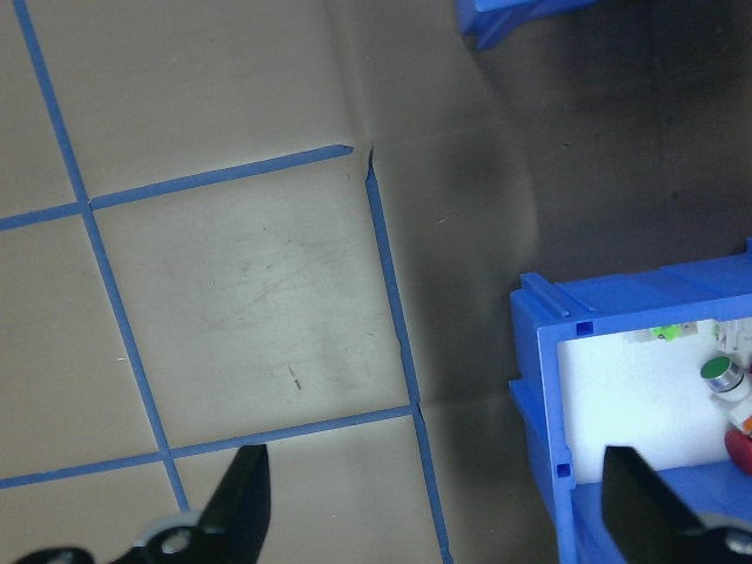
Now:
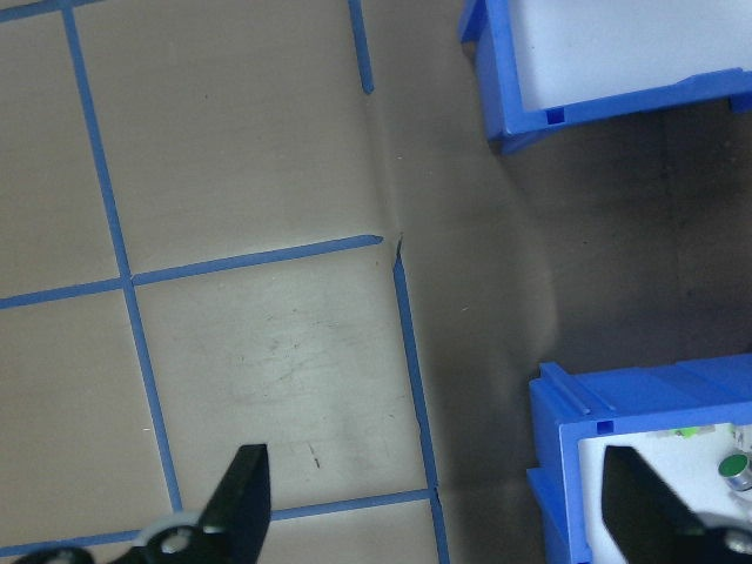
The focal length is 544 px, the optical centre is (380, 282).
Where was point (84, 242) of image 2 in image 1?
[34, 165]
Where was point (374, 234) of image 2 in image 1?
[343, 144]
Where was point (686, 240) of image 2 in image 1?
[673, 138]
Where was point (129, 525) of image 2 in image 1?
[112, 454]
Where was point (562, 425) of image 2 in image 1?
[540, 329]
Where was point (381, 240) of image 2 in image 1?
[351, 150]
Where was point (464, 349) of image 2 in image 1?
[443, 263]
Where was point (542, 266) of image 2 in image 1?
[522, 171]
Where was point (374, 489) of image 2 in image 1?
[356, 407]
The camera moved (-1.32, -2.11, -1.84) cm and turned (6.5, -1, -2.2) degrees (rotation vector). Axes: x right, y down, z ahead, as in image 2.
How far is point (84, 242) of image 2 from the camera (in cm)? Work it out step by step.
In image 1: (34, 165)
Lens distortion: small
Without the rotation = (34, 165) rotated by (-6.5, 1, 2.2) degrees = (57, 217)
Disparity in x = 57 − 84 = -27 px
Pixels from centre = 57 − 380 = -323 px
Depth = (focal length × move right − pixels from centre × move ahead) / disparity = (544 × (-1.32) − (-323) × (-1.84)) / (-27) = (-718.08 − 594.32) / (-27) = -1312.4 / (-27) = 48.6 cm
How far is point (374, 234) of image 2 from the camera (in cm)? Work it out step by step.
In image 1: (343, 144)
Lens distortion: small
Without the rotation = (343, 144) rotated by (-6.5, 1, 2.2) degrees = (357, 207)
Disparity in y = 207 − 234 = -27 px
Pixels from centre = 207 − 282 = -75 px
Depth = (focal length × move down − pixels from centre × move ahead) / disparity = (544 × (-2.11) − (-75) × (-1.84)) / (-27) = (-1147.84 − 138) / (-27) = -1285.84 / (-27) = 47.6 cm
